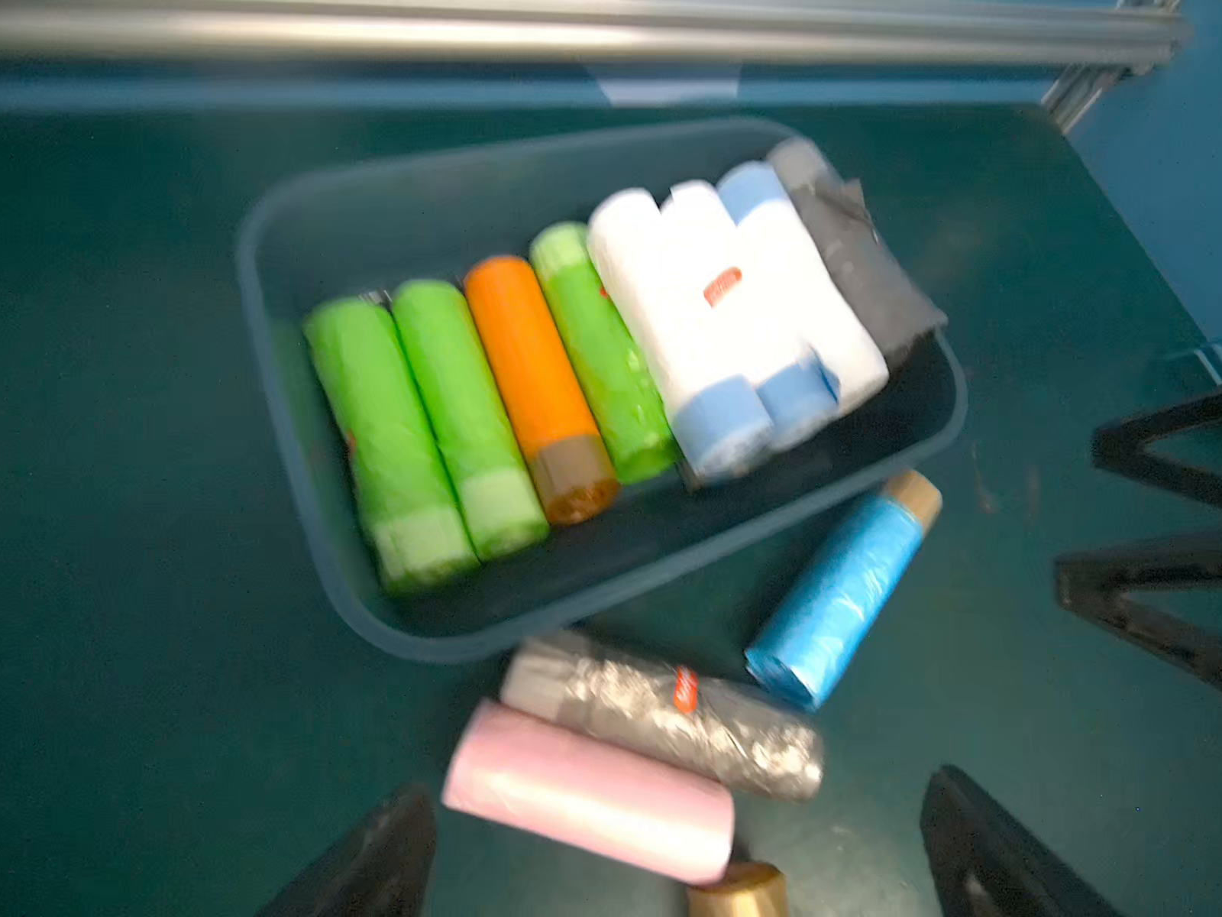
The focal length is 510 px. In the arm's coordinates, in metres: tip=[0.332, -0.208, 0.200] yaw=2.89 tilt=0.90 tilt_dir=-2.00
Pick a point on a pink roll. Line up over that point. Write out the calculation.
Pink roll: pixel (591, 794)
Going straight down, the gripper lands at: (597, 756)
Error right in the image ~ -0.002 m
Error up in the image ~ -0.014 m
Image right, in the arm's axes = (cos(yaw), sin(yaw)) = (cos(2.89), sin(2.89)) = (-0.969, 0.249)
Image up, in the arm's axes = (-sin(yaw), cos(yaw)) = (-0.249, -0.969)
Move = error right * image right + error up * image up = -0.002 * (-0.969, 0.249) + (-0.014) * (-0.249, -0.969) = (0.005, 0.013) m
Target = tip + move = (0.332, -0.208) + (0.005, 0.013) = (0.337, -0.195) m
Distance to move = sqrt(0.005**2 + 0.013**2) = 0.014 m
Already lined up (within 0.02 m)? 0.014 < 0.02, so yes
